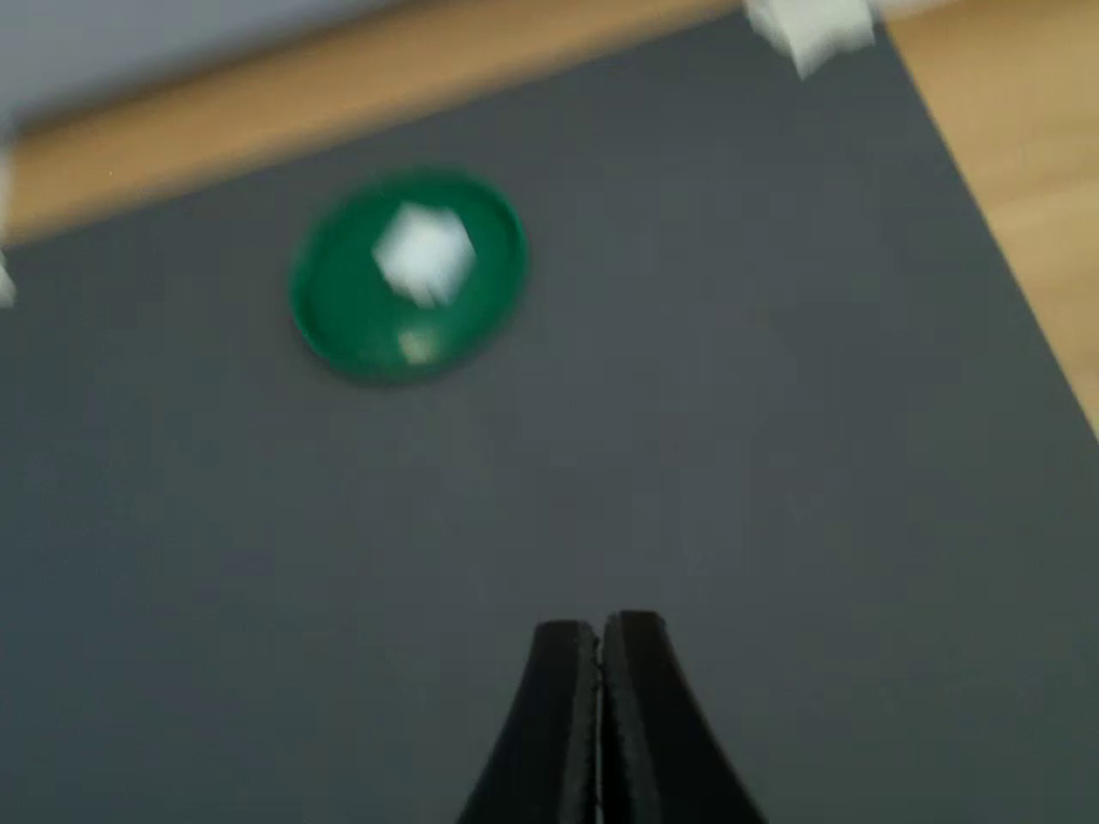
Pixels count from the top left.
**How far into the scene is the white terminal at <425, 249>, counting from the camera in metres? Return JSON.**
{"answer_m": 0.374}

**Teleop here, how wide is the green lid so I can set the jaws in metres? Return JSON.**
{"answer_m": 0.087}

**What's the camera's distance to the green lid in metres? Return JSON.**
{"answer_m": 0.377}

